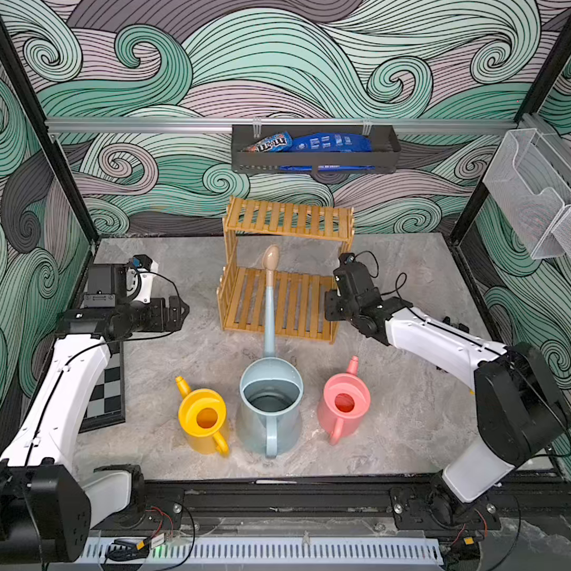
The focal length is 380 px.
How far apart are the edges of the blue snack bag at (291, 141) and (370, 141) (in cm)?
19.8
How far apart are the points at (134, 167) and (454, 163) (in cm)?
90.1
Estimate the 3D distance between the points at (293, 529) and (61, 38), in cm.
111.9
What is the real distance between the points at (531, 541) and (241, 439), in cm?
57.3
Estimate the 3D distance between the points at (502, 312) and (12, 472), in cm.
113.8
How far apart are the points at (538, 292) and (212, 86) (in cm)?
93.1
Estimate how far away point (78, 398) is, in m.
0.47
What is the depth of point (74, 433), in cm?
46.0
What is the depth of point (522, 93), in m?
0.91
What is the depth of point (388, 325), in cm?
63.5
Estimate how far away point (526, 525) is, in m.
0.72
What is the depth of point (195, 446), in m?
0.82
